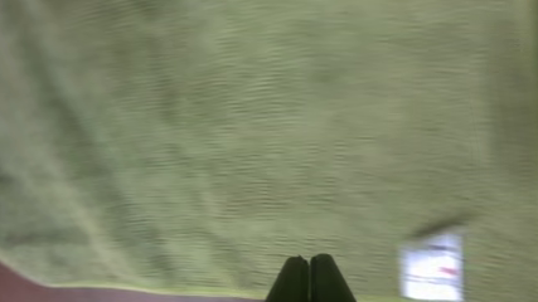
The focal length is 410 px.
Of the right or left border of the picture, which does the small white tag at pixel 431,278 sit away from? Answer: left
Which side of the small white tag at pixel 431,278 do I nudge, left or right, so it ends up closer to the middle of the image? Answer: right
